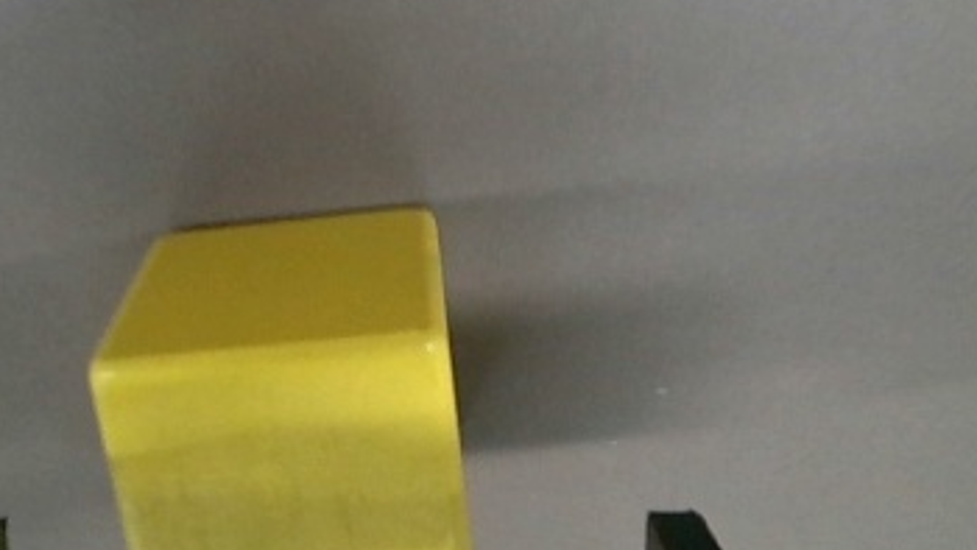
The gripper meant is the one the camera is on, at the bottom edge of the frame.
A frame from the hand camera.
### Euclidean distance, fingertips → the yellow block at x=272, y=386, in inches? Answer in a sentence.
The yellow block at x=272, y=386 is located 1.2 inches from the end effector's fingertips.

